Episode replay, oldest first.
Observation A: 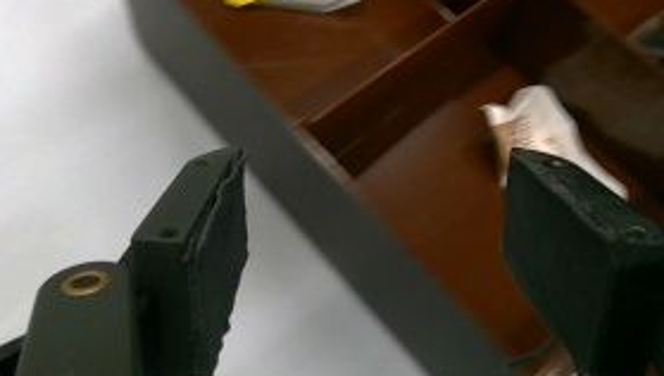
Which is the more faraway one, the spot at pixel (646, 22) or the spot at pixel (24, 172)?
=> the spot at pixel (646, 22)
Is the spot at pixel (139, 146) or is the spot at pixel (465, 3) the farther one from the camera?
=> the spot at pixel (465, 3)
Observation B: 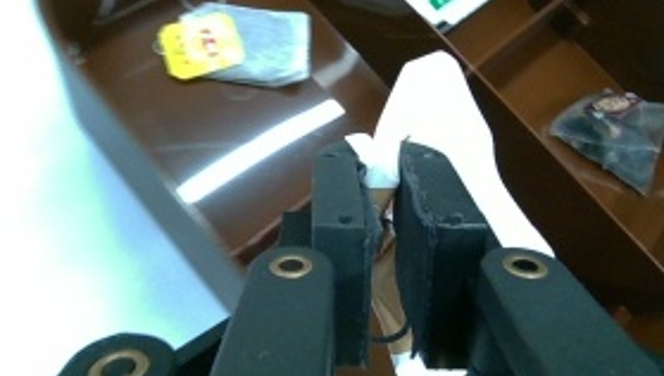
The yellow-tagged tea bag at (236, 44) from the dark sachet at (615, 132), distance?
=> 18.7cm
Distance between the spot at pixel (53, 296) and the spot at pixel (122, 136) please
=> 7.1cm
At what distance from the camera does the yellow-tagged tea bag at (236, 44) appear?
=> 22.5cm
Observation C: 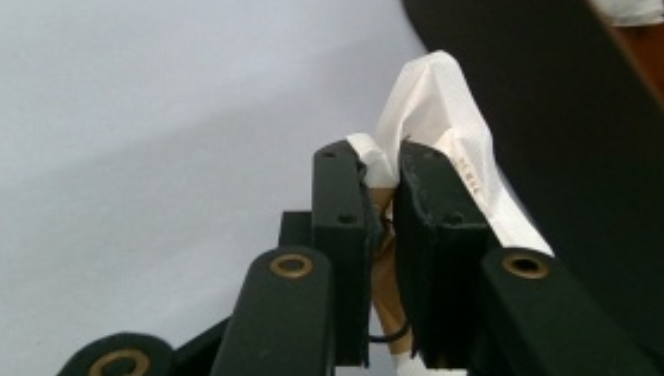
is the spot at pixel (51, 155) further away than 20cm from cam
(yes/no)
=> no
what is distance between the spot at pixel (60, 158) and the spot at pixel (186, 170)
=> 3.4cm
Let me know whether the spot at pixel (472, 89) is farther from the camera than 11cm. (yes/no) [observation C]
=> yes
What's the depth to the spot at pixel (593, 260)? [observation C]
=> 14.8cm
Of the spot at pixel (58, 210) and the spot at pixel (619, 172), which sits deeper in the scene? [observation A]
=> the spot at pixel (619, 172)
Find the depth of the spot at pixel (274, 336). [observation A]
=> 17.8cm
